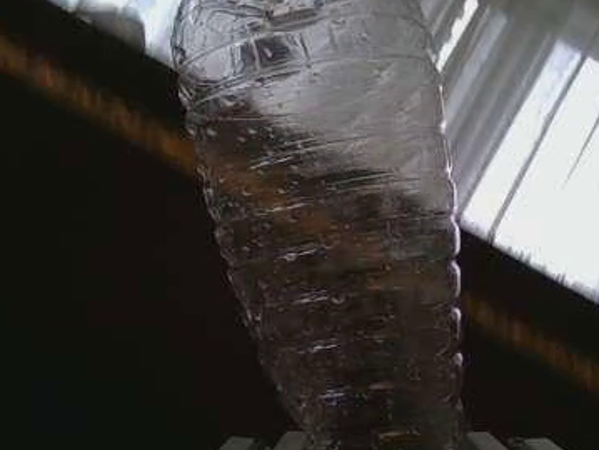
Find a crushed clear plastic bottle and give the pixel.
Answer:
(322,207)

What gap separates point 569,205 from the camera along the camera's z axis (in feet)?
6.753

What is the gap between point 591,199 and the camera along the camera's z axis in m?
2.065

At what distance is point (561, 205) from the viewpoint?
206.0 cm

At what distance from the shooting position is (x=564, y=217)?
81.06 inches

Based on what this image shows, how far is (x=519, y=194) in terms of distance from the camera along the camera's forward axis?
2051mm

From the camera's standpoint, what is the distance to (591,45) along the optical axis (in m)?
2.118
